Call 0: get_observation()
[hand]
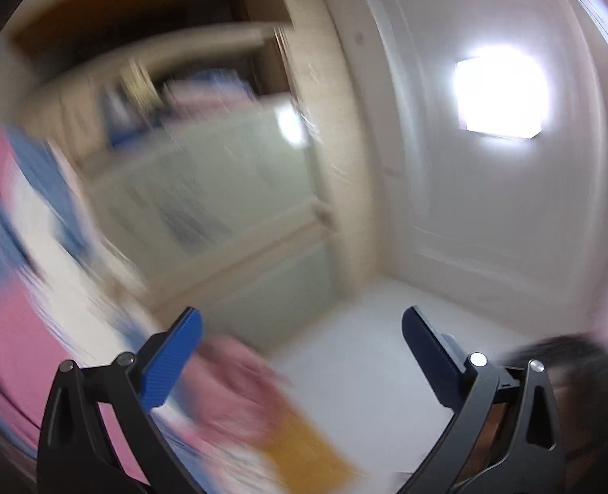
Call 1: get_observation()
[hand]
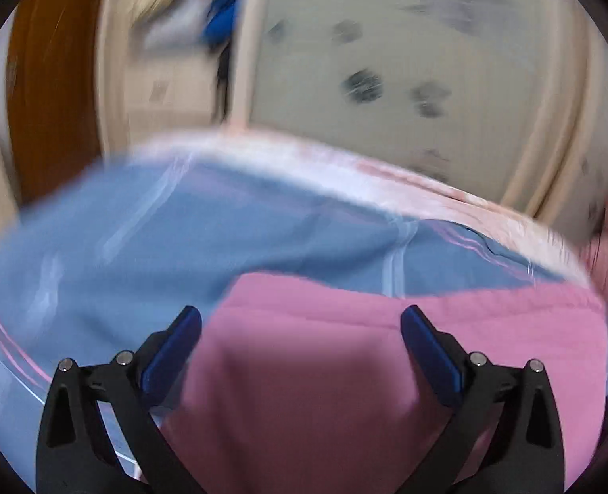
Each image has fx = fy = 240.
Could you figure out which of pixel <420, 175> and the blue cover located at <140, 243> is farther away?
Pixel <420, 175>.
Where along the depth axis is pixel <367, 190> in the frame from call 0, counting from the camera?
2.05 metres.
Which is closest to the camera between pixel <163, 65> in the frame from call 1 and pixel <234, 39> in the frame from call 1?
Pixel <234, 39> in the frame from call 1.
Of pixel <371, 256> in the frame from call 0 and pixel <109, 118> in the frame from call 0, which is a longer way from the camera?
Pixel <371, 256> in the frame from call 0.
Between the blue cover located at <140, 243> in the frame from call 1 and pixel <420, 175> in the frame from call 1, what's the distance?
0.59 metres.
